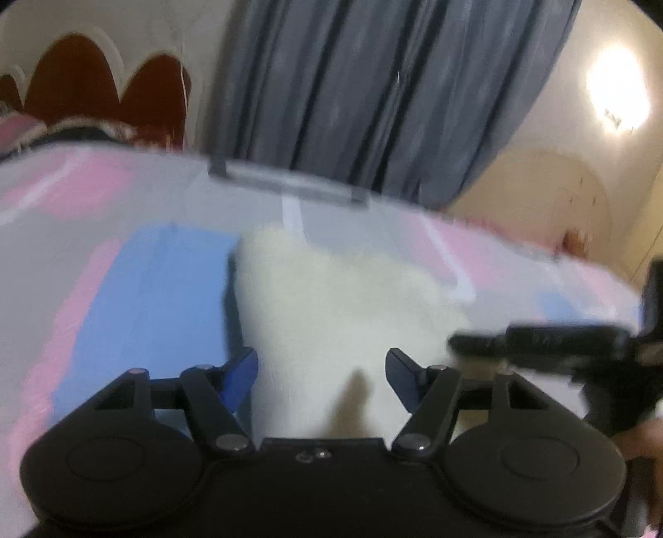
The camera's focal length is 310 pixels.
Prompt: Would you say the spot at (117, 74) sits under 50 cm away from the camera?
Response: no

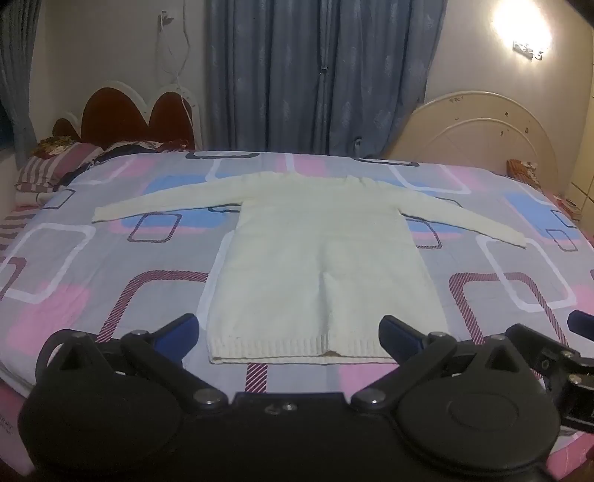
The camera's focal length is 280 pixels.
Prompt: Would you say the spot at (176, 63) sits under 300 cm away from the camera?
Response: yes

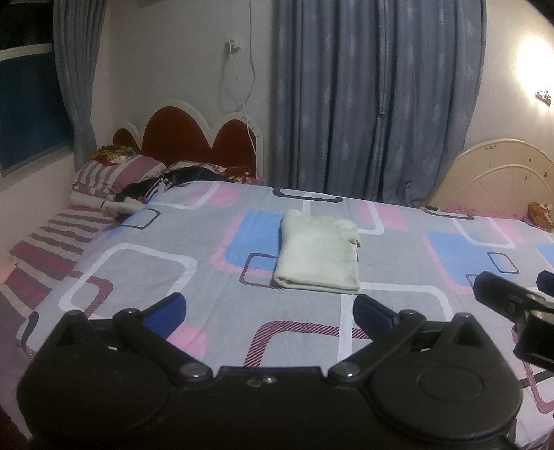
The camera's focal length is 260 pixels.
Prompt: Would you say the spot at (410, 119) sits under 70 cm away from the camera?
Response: no

